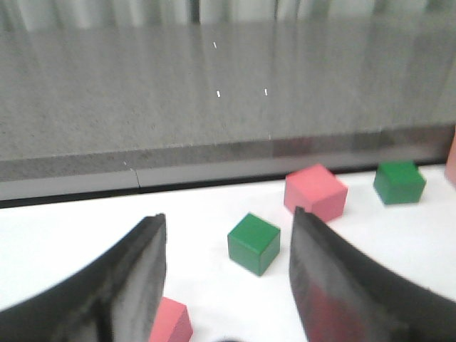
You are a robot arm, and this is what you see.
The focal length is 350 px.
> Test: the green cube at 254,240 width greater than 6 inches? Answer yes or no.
No.
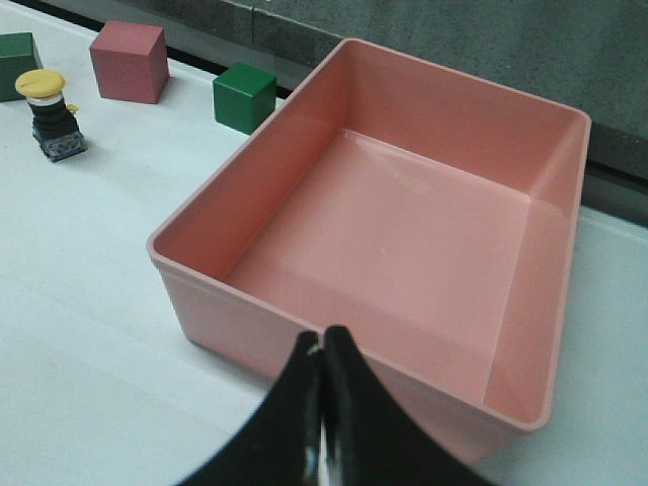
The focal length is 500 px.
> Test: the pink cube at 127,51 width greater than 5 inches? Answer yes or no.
No.
